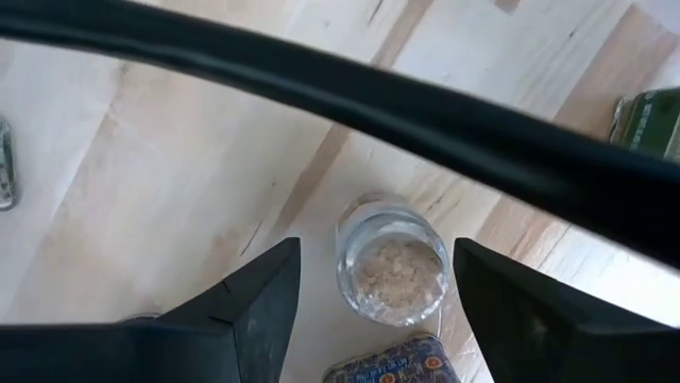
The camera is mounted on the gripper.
(1) Euclidean distance, fingertips → the small jar at x=393, y=270? Answer in m.
Solution: 0.007m
